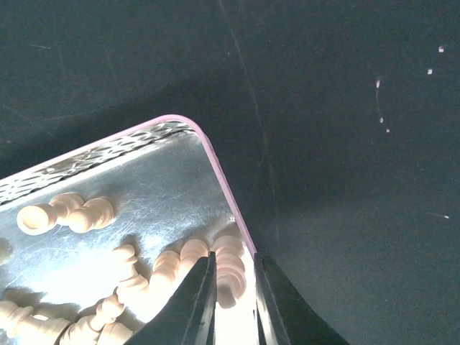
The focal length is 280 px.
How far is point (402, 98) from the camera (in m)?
0.156
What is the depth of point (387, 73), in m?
0.156
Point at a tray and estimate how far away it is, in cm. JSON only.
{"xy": [157, 169], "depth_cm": 15.3}
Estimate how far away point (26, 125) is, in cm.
15.4
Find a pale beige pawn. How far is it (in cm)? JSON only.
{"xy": [37, 219], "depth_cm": 12.2}
